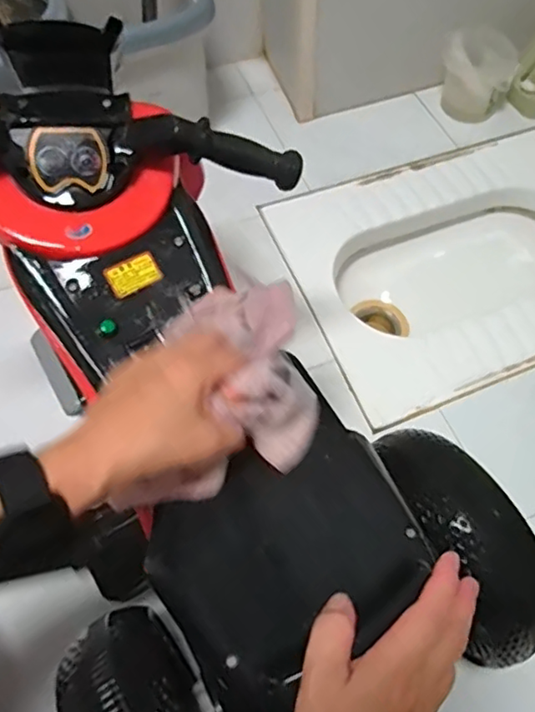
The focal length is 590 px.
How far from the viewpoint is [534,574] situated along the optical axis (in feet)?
1.692

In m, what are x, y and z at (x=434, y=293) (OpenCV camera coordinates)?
(0.300, -0.114, 1.034)

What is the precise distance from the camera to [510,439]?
762mm

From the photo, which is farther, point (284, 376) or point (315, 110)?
point (315, 110)

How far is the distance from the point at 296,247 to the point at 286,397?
1.893ft

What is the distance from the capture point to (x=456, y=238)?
3.389 ft

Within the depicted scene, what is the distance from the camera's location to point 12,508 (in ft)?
1.043

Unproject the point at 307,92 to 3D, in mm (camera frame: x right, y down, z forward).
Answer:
(72, -475, 1036)

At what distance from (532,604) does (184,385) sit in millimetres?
377

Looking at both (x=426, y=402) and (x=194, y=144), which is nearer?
(x=194, y=144)

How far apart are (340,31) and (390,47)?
10.3 cm

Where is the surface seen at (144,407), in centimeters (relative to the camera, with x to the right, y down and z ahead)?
(-7.3, 3.0, 36.7)

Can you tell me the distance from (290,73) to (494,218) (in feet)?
1.488

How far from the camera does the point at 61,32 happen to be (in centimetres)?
46.9

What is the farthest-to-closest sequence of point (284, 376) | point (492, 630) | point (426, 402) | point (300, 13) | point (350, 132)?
point (350, 132), point (300, 13), point (426, 402), point (492, 630), point (284, 376)

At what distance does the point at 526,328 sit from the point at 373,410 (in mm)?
291

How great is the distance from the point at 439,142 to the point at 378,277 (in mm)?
340

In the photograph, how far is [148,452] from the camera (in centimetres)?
35.4

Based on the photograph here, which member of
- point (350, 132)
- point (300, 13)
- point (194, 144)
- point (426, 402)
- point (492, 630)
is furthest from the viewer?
point (350, 132)

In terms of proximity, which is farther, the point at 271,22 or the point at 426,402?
the point at 271,22

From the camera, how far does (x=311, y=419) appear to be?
1.450 ft

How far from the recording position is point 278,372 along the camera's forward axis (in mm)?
414

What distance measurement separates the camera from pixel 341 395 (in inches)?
30.72
